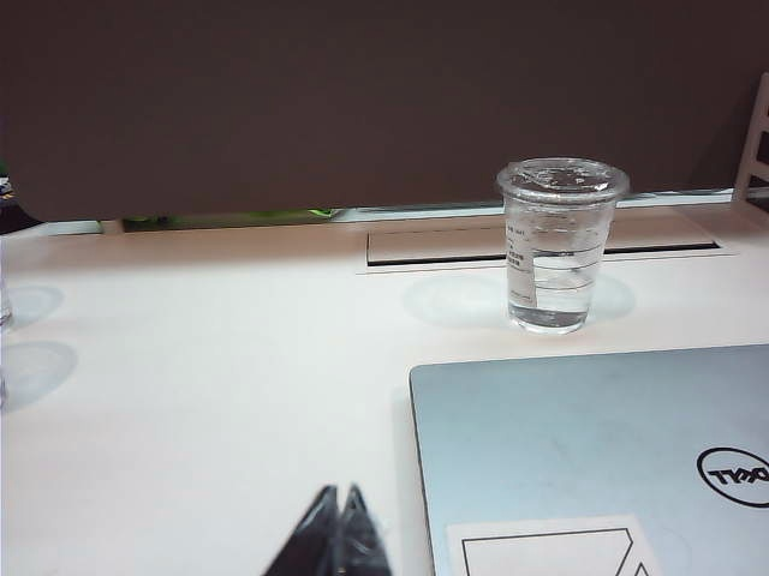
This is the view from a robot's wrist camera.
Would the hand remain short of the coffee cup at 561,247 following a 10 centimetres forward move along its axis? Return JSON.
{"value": true}
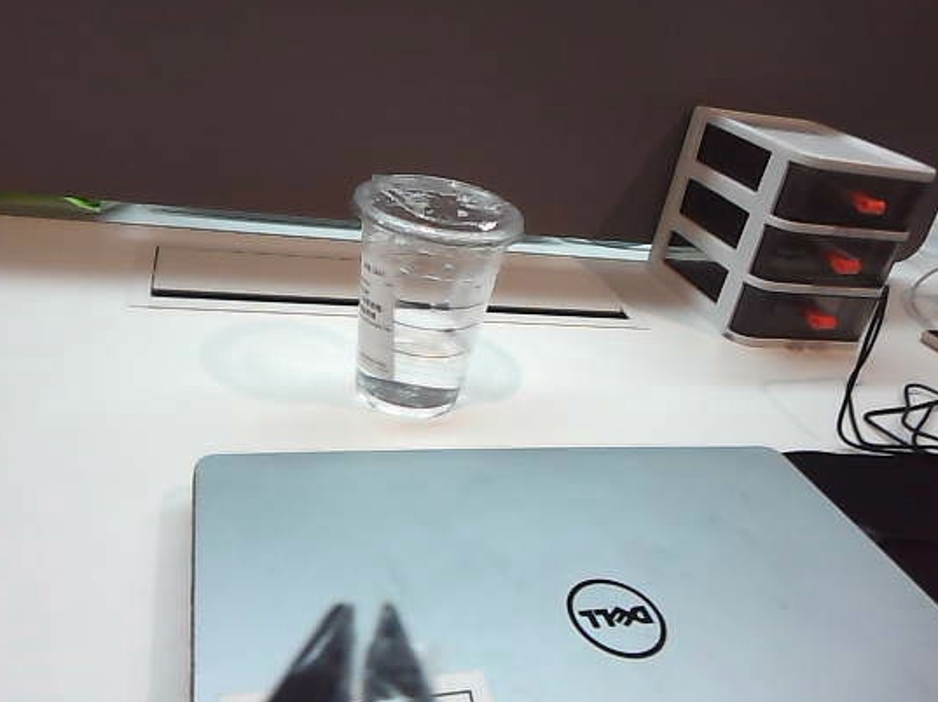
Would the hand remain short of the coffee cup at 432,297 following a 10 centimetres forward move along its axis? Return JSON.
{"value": true}
